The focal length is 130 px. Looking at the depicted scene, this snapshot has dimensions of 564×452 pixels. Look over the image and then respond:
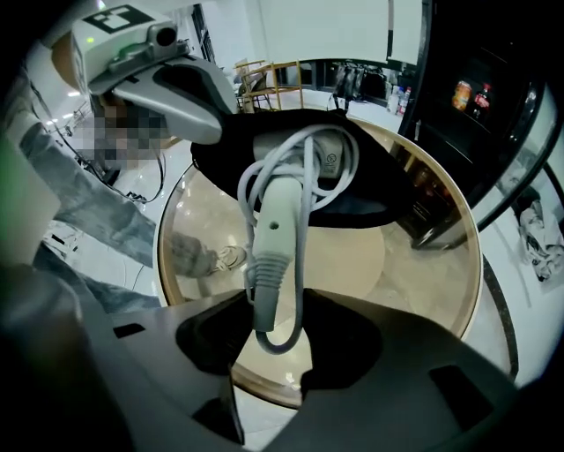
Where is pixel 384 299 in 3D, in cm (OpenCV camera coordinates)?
(45.1, 33.0, 43.7)

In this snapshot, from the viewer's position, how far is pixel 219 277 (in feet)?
1.754

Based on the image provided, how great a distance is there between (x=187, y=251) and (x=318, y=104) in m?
1.535

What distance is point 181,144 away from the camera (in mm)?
1722

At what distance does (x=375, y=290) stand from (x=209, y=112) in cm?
71.0

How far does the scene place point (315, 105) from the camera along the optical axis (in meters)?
1.040

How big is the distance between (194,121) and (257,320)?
0.140 m

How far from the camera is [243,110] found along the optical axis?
1840 mm

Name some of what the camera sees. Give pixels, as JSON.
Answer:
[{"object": "white hair dryer", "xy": [274, 229]}]

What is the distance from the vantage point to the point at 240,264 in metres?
0.585

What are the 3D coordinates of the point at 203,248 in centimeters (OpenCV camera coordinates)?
(-30.5, 10.4, 49.0)

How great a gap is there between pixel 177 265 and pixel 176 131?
46.9 centimetres

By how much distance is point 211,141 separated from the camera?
0.084 m

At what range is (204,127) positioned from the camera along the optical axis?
0.232 feet

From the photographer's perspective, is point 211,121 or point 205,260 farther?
point 205,260

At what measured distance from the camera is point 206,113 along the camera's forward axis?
69 mm
